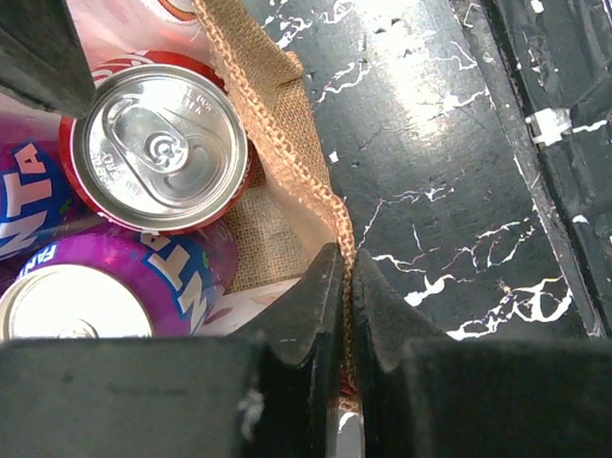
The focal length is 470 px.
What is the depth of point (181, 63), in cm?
15.4
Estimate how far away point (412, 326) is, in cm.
8.6
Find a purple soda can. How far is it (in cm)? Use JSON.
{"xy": [109, 280], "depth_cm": 15.4}
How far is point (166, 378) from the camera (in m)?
0.03
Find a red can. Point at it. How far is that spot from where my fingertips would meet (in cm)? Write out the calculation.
Where the fingertips would meet: pixel (348, 260), depth ≈ 14.9 cm
Red can: pixel (160, 159), depth ≈ 15.0 cm
Ahead = object depth - fingertip depth = 15.0 - 14.9 = 0.1 cm
Right of the fingertips ≈ -6.0 cm
Down from the fingertips ≈ -3.2 cm
Straight-line distance = sqrt(ahead^2 + right^2 + down^2) = sqrt(0.1^2 + (-6.0)^2 + (-3.2)^2) = 6.8 cm
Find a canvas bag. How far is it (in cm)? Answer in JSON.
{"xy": [130, 1], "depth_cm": 14.0}
